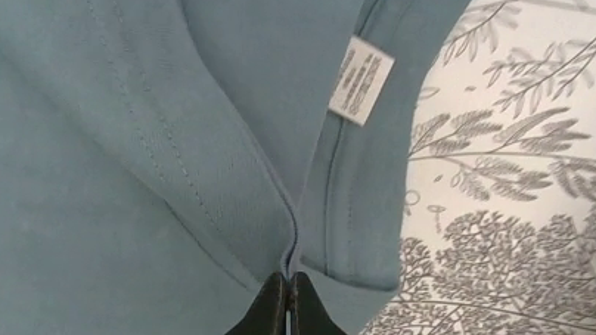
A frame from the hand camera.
From the image, estimate how long the small white neck label at (363, 71) really is. Measure in centimeters. Return JSON.
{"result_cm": 2.5}
Tell me how far into the scene the teal shirt at (81, 49) sits, measured from the camera. Measure in centimeters. Return JSON.
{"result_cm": 18.6}
gripper aperture needed for the small white neck label at (363, 71)? Measure in centimeters. Return JSON.
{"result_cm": 1.5}
